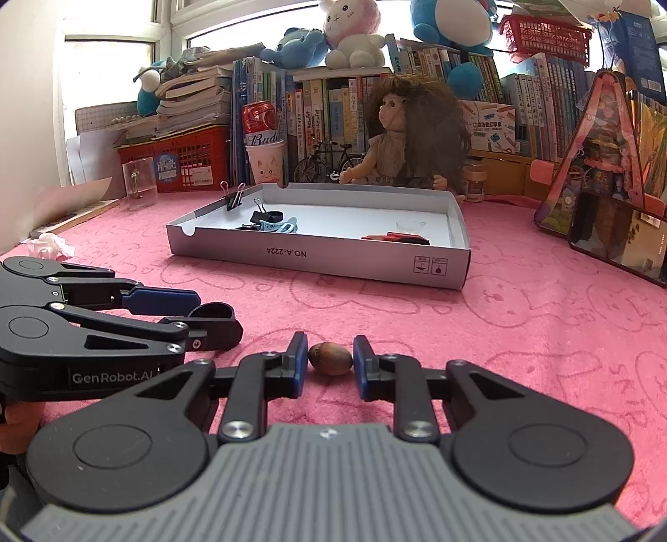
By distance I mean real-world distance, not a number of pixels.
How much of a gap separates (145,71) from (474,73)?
2.601 feet

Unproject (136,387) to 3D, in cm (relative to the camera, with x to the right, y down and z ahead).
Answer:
(-5.2, 3.3, 6.7)

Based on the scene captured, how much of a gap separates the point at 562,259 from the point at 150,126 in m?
0.889

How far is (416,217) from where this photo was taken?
0.410 metres

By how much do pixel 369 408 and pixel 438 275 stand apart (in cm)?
13.2

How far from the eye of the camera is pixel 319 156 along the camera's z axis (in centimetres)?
62.6

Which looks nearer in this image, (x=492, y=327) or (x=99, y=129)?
(x=492, y=327)

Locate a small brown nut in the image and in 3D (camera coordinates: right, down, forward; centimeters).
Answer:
[331,357], at (0.1, 4.5, 14.6)

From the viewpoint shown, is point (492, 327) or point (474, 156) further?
point (474, 156)

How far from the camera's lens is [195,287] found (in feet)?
0.831

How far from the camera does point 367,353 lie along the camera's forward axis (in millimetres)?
109

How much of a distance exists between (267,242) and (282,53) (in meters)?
0.559

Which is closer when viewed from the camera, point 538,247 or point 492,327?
point 492,327

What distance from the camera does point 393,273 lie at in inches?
9.74

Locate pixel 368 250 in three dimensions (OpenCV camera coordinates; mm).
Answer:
(31, -12, 245)

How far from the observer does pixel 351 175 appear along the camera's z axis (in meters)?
0.493

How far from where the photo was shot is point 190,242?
299mm

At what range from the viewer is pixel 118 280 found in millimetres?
165
